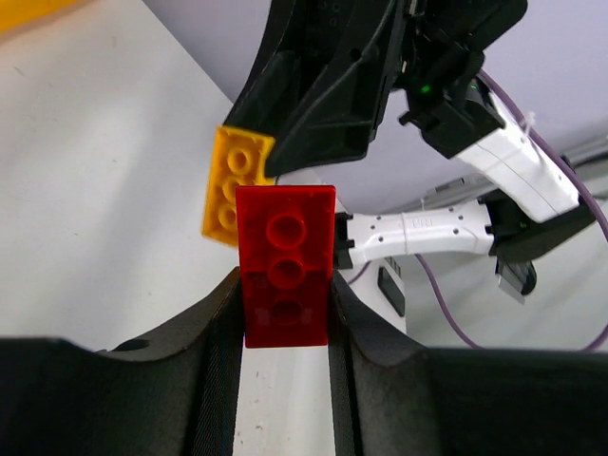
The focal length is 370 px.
Question: What's the straight distance from the spot at pixel (445,230) over to the spot at pixel (603,270)?
A: 28.6 cm
B: 98.1 cm
C: 65.1 cm
D: 43.1 cm
Answer: B

Question: How far off is the spot at pixel (436,31) from the spot at pixel (213,125)?
A: 43.2 cm
B: 30.6 cm
C: 86.3 cm
D: 61.1 cm
Answer: A

Question: Please compare the spot at pixel (445,230) and the spot at pixel (213,125) and say which is nearer to the camera.
A: the spot at pixel (445,230)
B: the spot at pixel (213,125)
Answer: A

Question: What's the distance from my viewpoint to the spot at pixel (603,270)?
A: 113.2 cm
B: 66.2 cm
Answer: A

Question: Is the spot at pixel (436,31) out past 20 cm from the camera?
A: Yes
B: No
Answer: A

Question: Which is closer to the camera if you compare the spot at pixel (53,139) and the spot at pixel (461,304)?
A: the spot at pixel (461,304)
B: the spot at pixel (53,139)
Answer: B

Question: Between the spot at pixel (461,304) and the spot at pixel (440,258), what's the distance?
A: 26.8 cm
B: 12.2 cm
C: 5.6 cm
D: 2.5 cm
Answer: A

